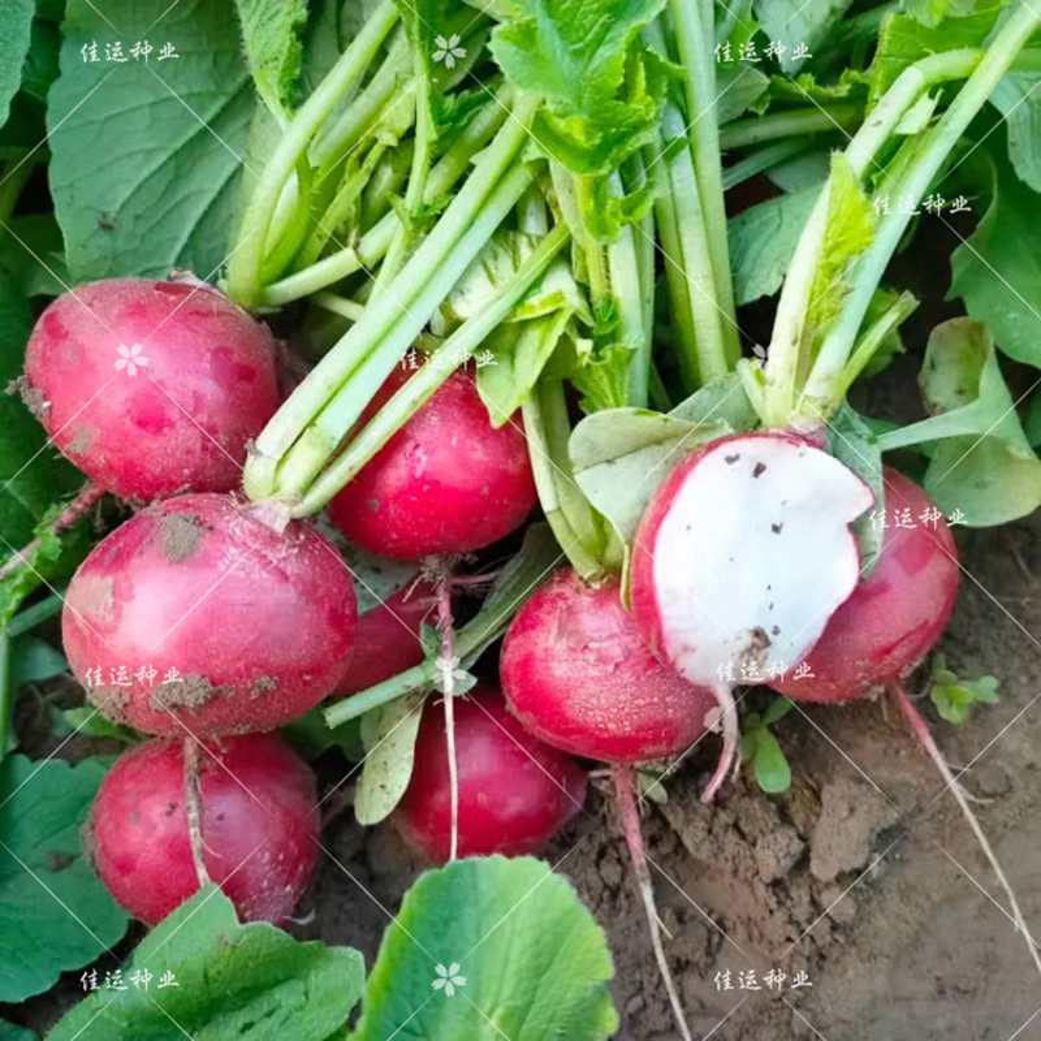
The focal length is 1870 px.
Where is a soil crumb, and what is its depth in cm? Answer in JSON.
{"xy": [186, 692], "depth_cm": 31.7}
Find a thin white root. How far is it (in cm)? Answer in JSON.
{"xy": [449, 690], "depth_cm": 34.3}
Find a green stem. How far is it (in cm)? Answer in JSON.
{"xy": [819, 227], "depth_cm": 31.8}
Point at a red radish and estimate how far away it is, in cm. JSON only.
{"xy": [746, 560], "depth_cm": 31.7}
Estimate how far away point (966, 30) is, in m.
0.33
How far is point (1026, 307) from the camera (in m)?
0.36
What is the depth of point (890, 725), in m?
0.37
